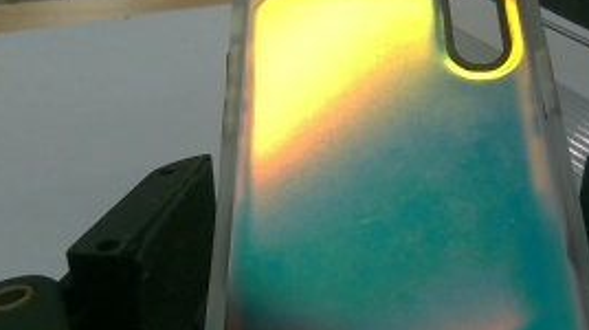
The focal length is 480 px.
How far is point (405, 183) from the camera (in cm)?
8.5
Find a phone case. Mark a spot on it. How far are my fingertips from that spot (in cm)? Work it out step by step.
Where the fingertips would meet: pixel (389, 187), depth: about 11.2 cm
Phone case: pixel (403, 326), depth: about 7.7 cm
Forward = object depth - fingertip depth = 7.7 - 11.2 = -3.5 cm
Right of the fingertips: about -0.1 cm
Down from the fingertips: about 2.2 cm
Total distance = sqrt(forward^2 + right^2 + down^2) = sqrt((-3.5)^2 + (-0.1)^2 + 2.2^2) = 4.1 cm
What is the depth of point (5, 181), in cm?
22.2
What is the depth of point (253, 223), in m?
0.083
